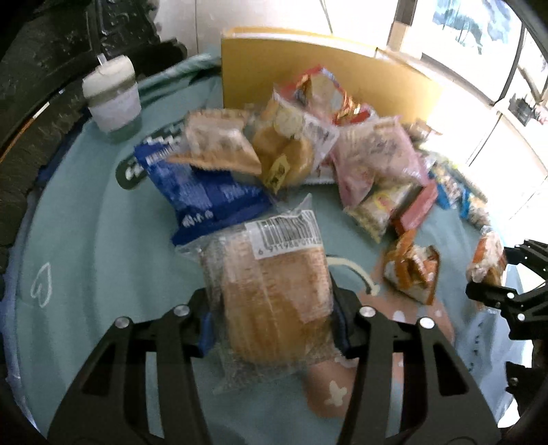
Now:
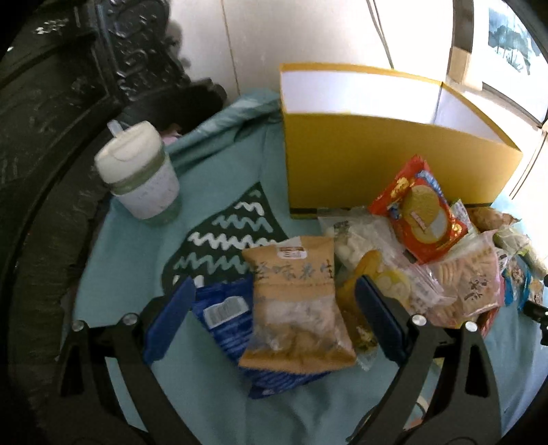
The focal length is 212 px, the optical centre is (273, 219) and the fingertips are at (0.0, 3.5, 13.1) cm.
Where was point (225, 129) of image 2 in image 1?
[182, 74]
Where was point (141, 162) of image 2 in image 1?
[119, 79]
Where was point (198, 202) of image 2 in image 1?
[154, 121]
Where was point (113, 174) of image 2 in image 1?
[96, 86]
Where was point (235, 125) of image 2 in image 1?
[191, 72]
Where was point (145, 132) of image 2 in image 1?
[123, 61]
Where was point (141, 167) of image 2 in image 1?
[118, 84]
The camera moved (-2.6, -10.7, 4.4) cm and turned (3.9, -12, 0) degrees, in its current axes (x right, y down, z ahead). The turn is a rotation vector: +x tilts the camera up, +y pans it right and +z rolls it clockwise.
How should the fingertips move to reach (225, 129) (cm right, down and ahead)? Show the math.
In image 1: (182, 74)
Lens distortion: too large to triangulate
Estimated depth ≈ 30.2 cm
Right of the camera ≈ -7.5 cm
Down from the camera ≈ -14.0 cm
From the fingertips = (right, down, depth) − fingertips = (-7.5, -14.0, 30.2) − (0.0, 3.5, 13.1) = (-7.5, -17.5, 17.1) cm
Between the fingers? no
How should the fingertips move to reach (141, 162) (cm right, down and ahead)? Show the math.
In image 1: (119, 79)
Lens distortion: too large to triangulate
Estimated depth ≈ 16.9 cm
Right of the camera ≈ -12.6 cm
Down from the camera ≈ -5.5 cm
From the fingertips = (right, down, depth) − fingertips = (-12.6, -5.5, 16.9) − (0.0, 3.5, 13.1) = (-12.6, -9.0, 3.8) cm
Between the fingers? no
